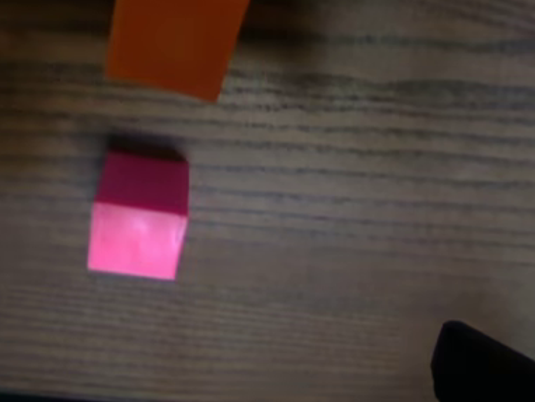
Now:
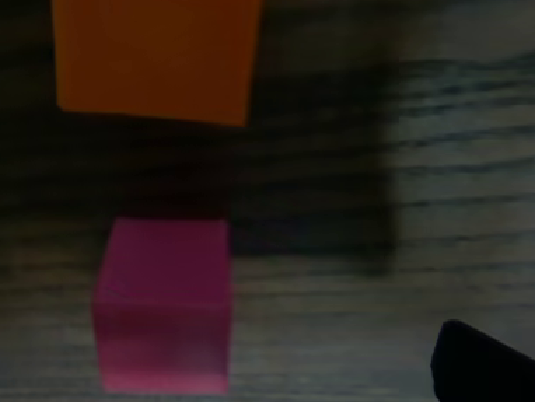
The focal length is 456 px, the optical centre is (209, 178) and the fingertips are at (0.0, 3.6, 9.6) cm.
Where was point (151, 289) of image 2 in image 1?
[134, 201]
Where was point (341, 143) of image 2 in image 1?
[275, 121]
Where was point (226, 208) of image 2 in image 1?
[187, 153]
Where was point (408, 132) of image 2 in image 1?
[321, 120]
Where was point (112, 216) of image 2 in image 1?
[105, 149]
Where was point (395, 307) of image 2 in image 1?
[296, 243]
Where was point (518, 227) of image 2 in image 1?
[385, 197]
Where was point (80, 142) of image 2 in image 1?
[93, 92]
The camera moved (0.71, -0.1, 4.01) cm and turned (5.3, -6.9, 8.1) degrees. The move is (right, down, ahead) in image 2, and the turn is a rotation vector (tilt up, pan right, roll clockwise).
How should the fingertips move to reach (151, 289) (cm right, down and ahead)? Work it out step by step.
Same point in image 1: (134, 201)
Lens distortion: small
Without the rotation = (134, 201) rotated by (-5.3, 6.9, -8.1) degrees = (196, 249)
Shift in x = 196 - 151 = 45 px
Pixels from centre = 196 - 209 = -13 px
Depth = (focal length * move right - pixels from centre * move ahead) / shift = (456 * 0.71 - (-13) * 4.01) / 45 = (323.76 - (-52.13)) / 45 = 375.89 / 45 = 8.4 cm
Right of the camera = (x - centre x) * depth / focal length = (151 - 209) * 8.4 / 456 = -1.1 cm
Down from the camera = (y - centre y) * depth / focal length = (289 - 178) * 8.4 / 456 = 2.0 cm
Offset = (right, down, depth) - fingertips = (-1.1, 2.0, 8.4) - (0.0, 3.6, 9.6) = (-1.1, -1.6, -1.2) cm
Between the fingers? no
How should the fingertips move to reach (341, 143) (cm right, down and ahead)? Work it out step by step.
Same point in image 1: (275, 121)
Lens distortion: small
Without the rotation = (275, 121) rotated by (-5.3, 6.9, -8.1) degrees = (325, 150)
Shift in x = 325 - 341 = -16 px
Pixels from centre = 325 - 209 = 116 px
Depth = (focal length * move right - pixels from centre * move ahead) / shift = (456 * 0.71 - 116 * 4.01) / (-16) = (323.76 - 465.16) / (-16) = -141.4 / (-16) = 8.8 cm
Right of the camera = (x - centre x) * depth / focal length = (341 - 209) * 8.8 / 456 = 2.5 cm
Down from the camera = (y - centre y) * depth / focal length = (143 - 178) * 8.8 / 456 = -0.7 cm
Offset = (right, down, depth) - fingertips = (2.5, -0.7, 8.8) - (0.0, 3.6, 9.6) = (2.5, -4.3, -0.8) cm
Between the fingers? no
